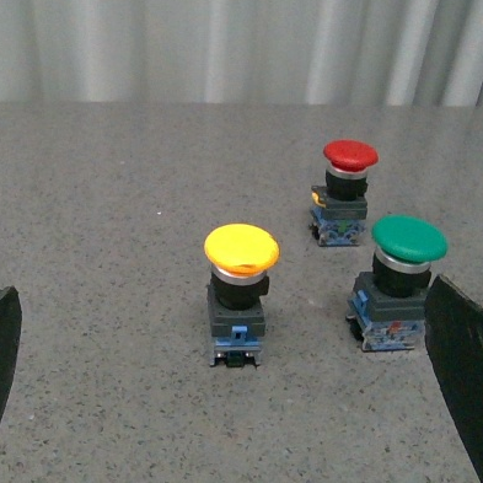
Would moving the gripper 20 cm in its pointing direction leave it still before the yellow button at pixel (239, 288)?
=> Nope
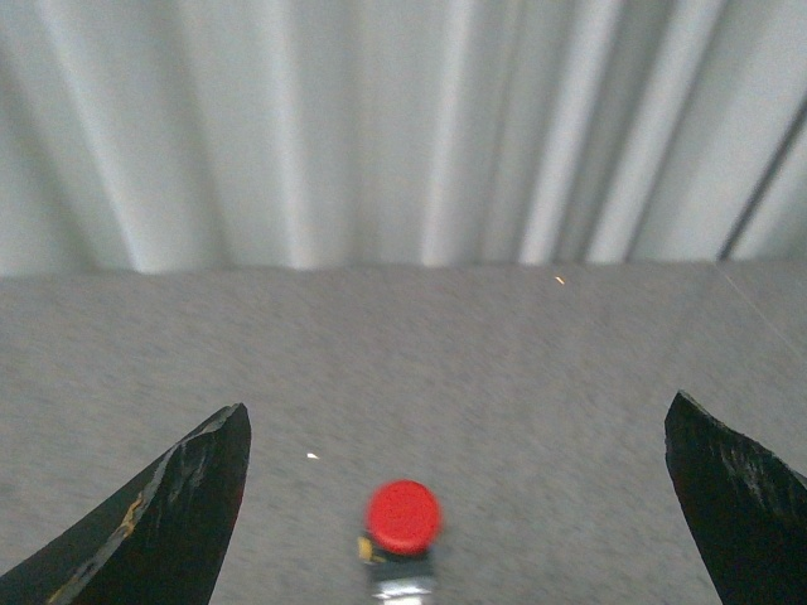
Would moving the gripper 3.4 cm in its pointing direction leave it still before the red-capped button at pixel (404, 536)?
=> Yep
